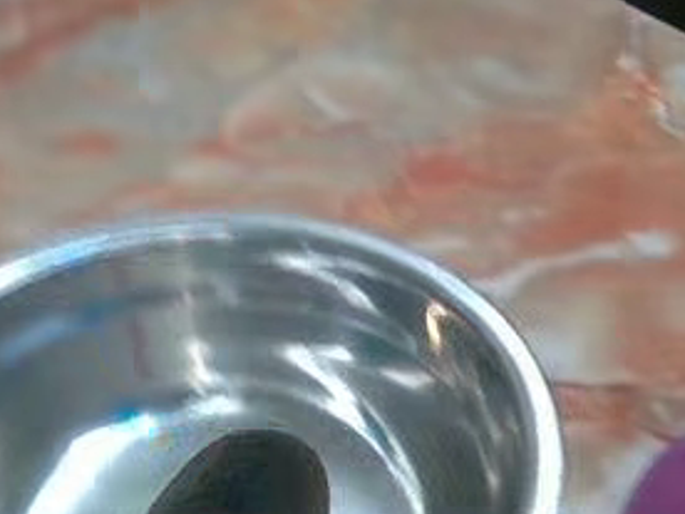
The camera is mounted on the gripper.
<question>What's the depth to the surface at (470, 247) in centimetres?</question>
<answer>32.5 centimeters.</answer>
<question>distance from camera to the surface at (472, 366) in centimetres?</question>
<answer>21.5 centimeters.</answer>
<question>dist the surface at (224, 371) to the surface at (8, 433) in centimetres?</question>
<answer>5.0 centimeters.</answer>
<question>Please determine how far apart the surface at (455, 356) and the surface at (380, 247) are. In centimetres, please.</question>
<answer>3.3 centimeters.</answer>
